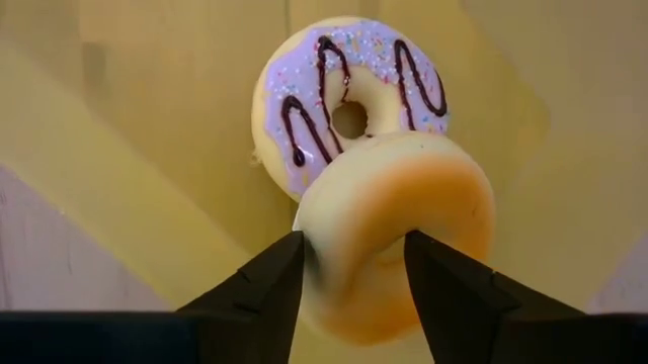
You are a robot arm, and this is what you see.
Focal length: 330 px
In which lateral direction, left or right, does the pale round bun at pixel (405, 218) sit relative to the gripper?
right

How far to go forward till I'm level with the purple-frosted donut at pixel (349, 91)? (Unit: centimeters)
3.8

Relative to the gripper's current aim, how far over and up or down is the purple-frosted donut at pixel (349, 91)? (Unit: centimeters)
left 0.1 / up 4.6

